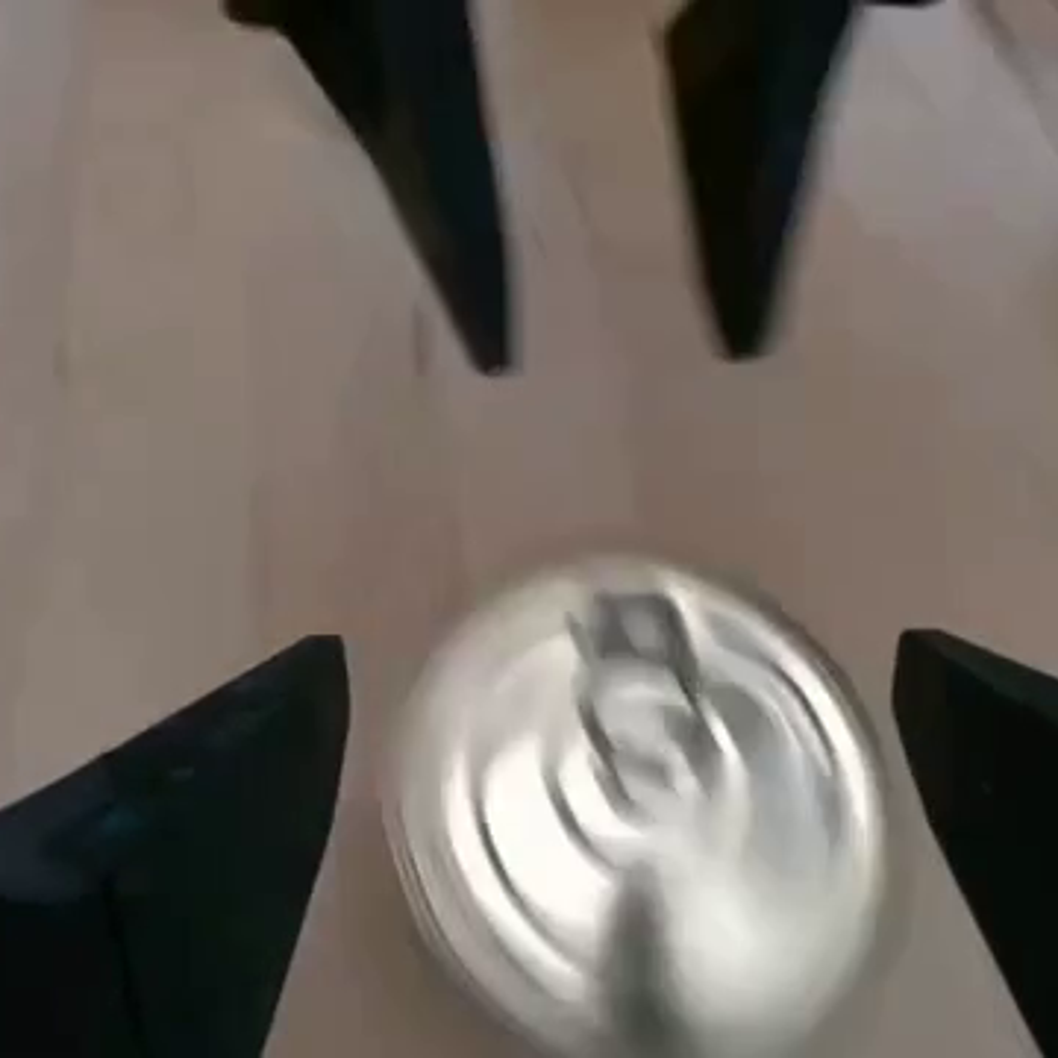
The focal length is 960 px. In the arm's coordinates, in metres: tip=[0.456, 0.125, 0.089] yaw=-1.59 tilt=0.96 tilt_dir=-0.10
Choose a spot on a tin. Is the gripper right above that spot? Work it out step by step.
Tin: at (577, 821)
Where the gripper would land: (520, 881)
Error right in the picture ~ 0.011 m
Error up in the picture ~ 0.012 m
Picture right, in the arm's axes = (cos(yaw), sin(yaw)) = (cos(-1.59), sin(-1.59)) = (-0.019, -1.000)
Picture up, in the arm's axes = (-sin(yaw), cos(yaw)) = (1.000, -0.019)
Move = error right * picture right + error up * picture up = 0.011 * (-0.019, -1.000) + 0.012 * (1.000, -0.019) = (0.012, -0.011) m
Goal = tip + move = (0.456, 0.125) + (0.012, -0.011) = (0.468, 0.114) m
Length of the move = sqrt(0.012**2 + (-0.011)**2) = 0.016 m
Lined up (within 0.02 m)? 0.016 < 0.02, so yes
